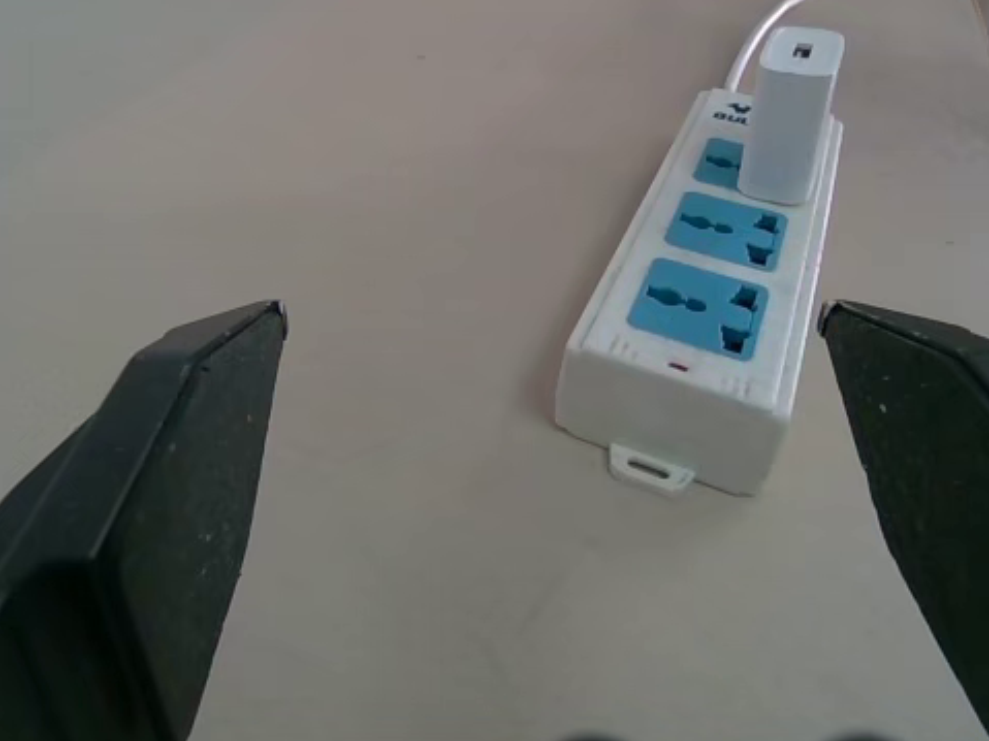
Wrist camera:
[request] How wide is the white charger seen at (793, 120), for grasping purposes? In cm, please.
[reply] 2.3 centimetres.
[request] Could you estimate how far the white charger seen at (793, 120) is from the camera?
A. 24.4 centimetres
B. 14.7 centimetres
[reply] A.
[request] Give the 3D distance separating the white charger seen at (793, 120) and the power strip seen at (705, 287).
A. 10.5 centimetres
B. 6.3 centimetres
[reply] B.
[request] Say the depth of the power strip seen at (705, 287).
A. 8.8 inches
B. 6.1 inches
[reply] A.
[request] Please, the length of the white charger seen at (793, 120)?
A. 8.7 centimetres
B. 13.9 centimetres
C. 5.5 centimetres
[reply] C.
